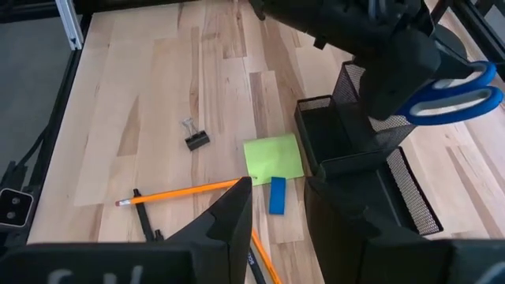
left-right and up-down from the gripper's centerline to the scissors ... Right 5.4 in / up 0.7 in
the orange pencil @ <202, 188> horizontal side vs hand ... Left
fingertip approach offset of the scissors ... 4.5 in
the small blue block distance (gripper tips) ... 9.3 in
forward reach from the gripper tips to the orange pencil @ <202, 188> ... 8.0 in
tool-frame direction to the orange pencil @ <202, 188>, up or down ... Down
